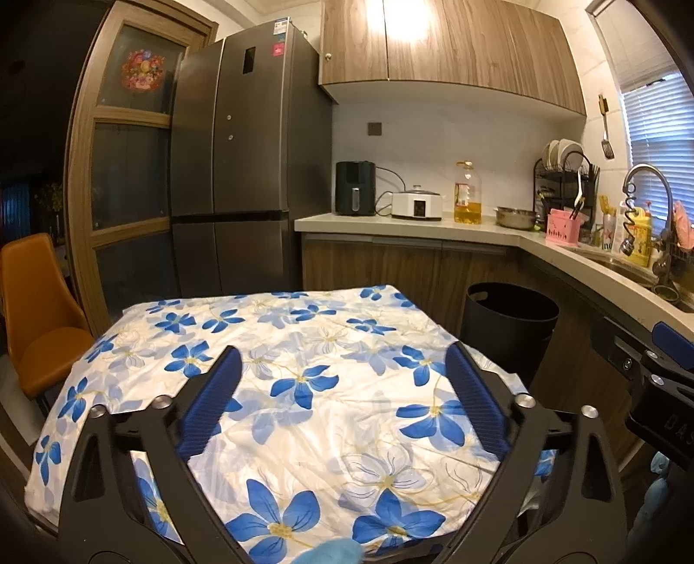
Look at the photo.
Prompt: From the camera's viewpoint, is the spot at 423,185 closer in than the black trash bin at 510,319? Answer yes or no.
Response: No

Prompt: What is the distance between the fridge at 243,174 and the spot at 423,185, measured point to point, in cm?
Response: Somewhere around 101.9cm.

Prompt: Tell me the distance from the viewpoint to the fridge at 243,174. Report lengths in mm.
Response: 1004mm from the camera.

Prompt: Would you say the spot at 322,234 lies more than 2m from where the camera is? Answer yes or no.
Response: No

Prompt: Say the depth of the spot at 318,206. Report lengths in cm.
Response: 140.5cm.

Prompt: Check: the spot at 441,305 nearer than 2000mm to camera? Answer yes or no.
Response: Yes

